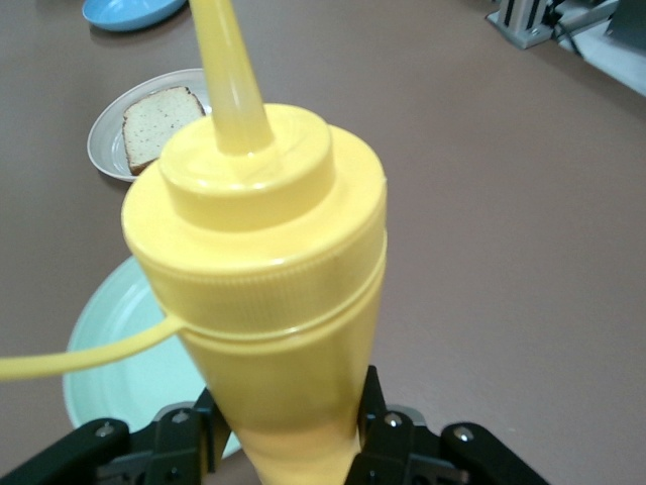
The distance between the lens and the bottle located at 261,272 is 6.8 centimetres.
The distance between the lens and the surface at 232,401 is 10.7 centimetres.
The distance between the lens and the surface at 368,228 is 7.5 centimetres.
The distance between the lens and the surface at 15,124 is 55.2 centimetres.
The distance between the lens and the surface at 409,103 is 45.1 centimetres.
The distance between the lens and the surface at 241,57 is 7.0 centimetres.
